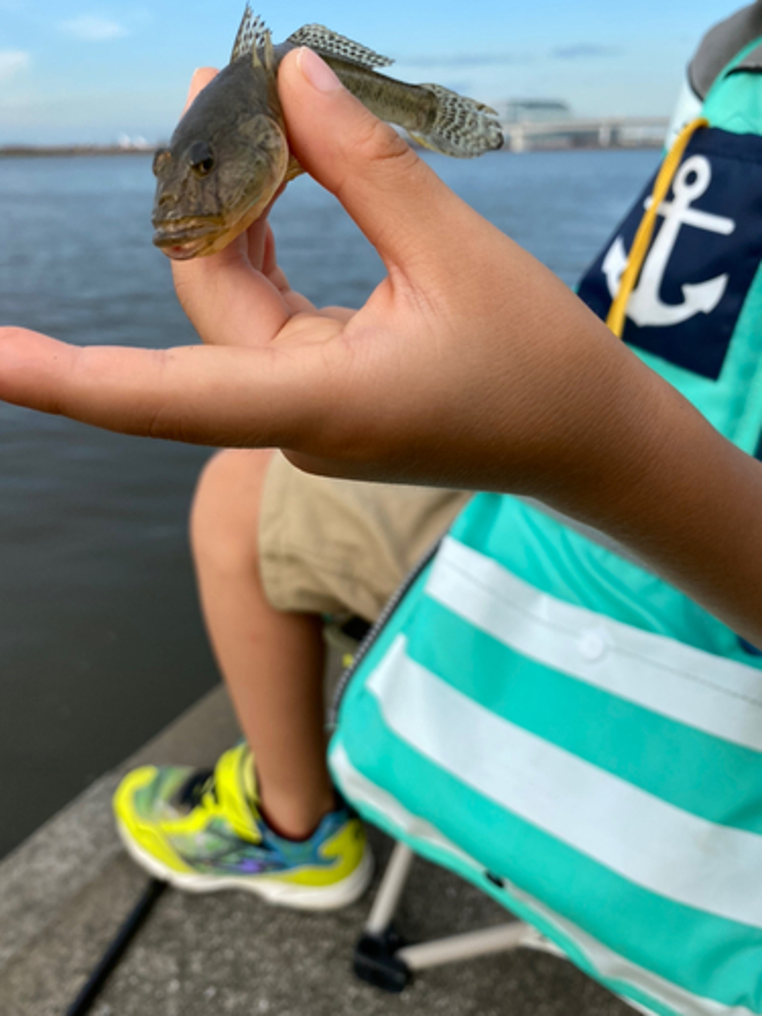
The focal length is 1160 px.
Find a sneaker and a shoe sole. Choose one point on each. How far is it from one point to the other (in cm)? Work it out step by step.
Sneaker: pixel (236, 838), depth: about 83.9 cm
Shoe sole: pixel (259, 882), depth: about 82.9 cm
Gap in the image plane: about 3.4 cm
Depth gap = 83.9 - 82.9 = 1.0 cm
Total distance = sqrt(gap in the image plane^2 + depth gap^2) = sqrt(3.4^2 + 1.0^2) = 3.5 cm
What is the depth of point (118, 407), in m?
0.472
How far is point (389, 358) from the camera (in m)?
0.475
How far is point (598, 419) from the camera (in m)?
0.502
